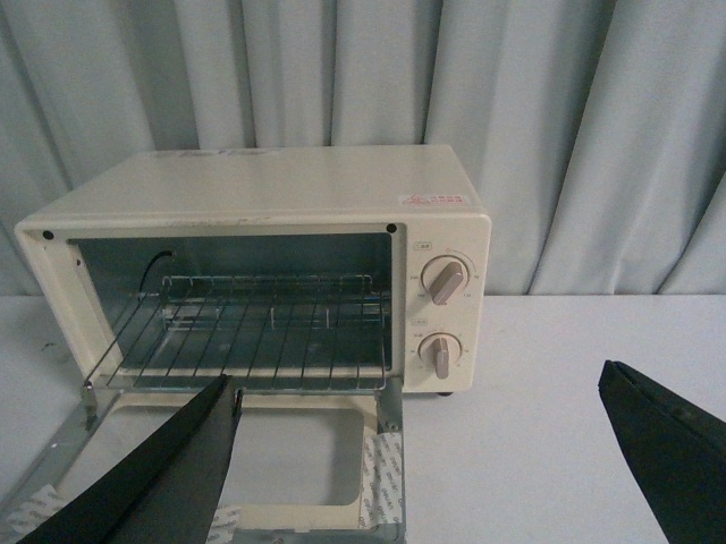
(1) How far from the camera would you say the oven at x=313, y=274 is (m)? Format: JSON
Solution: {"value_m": 0.541}
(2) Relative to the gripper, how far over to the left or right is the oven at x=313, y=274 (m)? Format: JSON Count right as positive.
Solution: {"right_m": -0.069}
